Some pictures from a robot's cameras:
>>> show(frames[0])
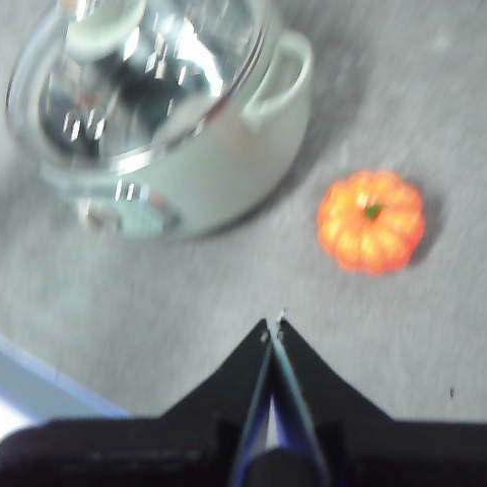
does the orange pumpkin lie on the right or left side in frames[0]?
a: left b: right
b
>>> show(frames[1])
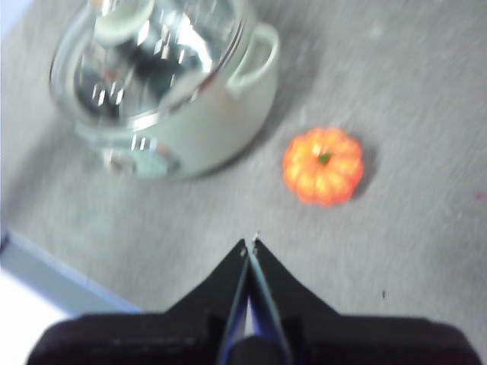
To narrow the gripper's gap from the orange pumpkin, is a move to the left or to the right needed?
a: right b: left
a
